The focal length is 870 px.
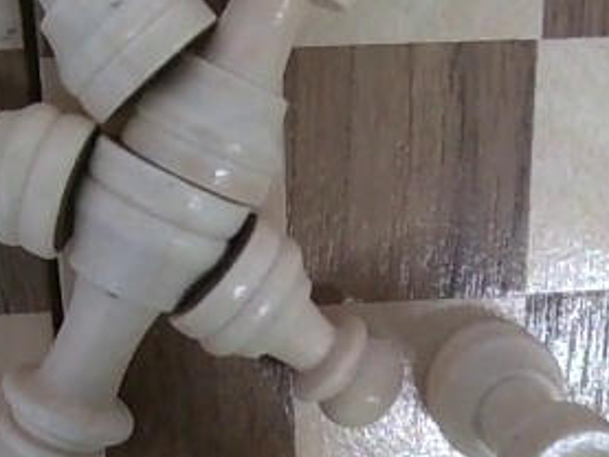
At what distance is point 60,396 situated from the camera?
92mm

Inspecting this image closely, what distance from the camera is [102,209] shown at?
0.086m

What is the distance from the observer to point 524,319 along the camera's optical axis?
11.1 cm

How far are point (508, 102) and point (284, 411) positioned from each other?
0.152 feet

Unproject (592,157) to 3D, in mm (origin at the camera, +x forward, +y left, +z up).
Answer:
(108, -35, 8)

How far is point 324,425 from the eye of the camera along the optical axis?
4.31 inches

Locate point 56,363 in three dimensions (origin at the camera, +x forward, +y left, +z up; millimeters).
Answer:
(92, 27, -15)

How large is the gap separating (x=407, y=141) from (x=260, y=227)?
0.023 m

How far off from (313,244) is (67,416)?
3.5 cm

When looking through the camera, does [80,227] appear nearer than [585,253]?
Yes

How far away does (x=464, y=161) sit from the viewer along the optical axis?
0.347 feet

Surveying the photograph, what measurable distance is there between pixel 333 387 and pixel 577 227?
37mm

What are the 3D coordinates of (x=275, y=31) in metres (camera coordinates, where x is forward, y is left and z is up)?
(0.089, 0.003, 0.019)

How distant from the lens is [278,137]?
0.090 m

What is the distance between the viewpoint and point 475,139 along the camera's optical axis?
0.106 meters

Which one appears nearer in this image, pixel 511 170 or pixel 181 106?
pixel 181 106

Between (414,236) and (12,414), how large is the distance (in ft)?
0.169

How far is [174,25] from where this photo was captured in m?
0.085

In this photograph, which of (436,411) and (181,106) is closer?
(181,106)

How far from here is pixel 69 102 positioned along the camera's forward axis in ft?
0.322
